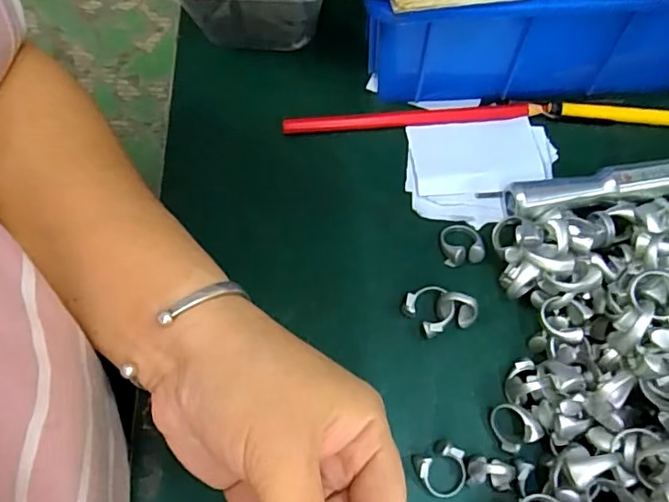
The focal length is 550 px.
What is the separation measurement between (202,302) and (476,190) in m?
0.185

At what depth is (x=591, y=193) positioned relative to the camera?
31.0cm

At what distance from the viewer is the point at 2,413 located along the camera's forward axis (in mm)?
160

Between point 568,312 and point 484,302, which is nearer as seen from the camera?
point 568,312

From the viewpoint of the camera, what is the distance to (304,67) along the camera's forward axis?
0.374 m

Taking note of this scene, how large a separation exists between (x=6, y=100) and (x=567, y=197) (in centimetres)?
28.5

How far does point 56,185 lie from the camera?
23.4 cm

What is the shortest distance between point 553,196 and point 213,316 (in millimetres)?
204

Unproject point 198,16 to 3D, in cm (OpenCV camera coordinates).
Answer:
(-8.7, -15.1, 35.3)

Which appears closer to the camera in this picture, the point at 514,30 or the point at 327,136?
the point at 514,30

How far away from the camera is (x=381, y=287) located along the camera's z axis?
0.307 m

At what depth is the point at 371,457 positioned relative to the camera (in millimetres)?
199

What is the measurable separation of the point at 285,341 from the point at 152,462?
0.117m

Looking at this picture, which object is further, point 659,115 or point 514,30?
point 659,115

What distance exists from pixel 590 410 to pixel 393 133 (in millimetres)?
195

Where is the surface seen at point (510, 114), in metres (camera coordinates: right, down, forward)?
(0.111, -0.086, 0.345)

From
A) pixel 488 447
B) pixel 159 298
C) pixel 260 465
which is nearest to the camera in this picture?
pixel 260 465

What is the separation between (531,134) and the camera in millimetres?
341

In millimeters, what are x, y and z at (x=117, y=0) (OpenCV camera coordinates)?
(-588, -680, 1488)

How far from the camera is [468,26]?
0.289 meters

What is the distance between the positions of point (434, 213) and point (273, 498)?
0.631 ft

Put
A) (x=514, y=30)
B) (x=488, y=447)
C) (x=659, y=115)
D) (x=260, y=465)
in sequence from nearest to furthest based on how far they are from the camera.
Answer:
(x=260, y=465) → (x=488, y=447) → (x=514, y=30) → (x=659, y=115)

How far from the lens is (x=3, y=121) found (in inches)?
9.34
